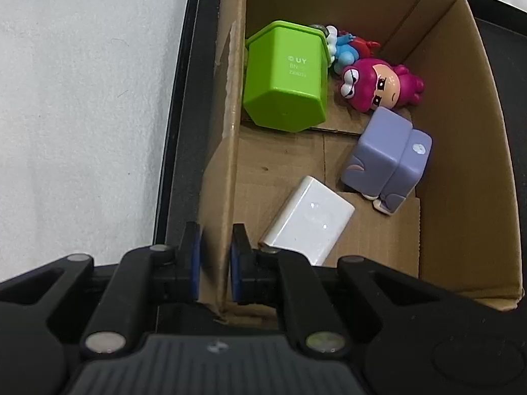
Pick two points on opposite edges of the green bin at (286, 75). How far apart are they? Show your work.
True span ≈ 6.7 cm
Opposite edges: (284, 131), (289, 22)
Span in pixels = √((289 − 284)² + (131 − 22)²) = 109 px
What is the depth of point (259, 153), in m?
0.244
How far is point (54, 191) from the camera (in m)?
0.242
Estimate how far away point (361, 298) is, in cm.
7.5
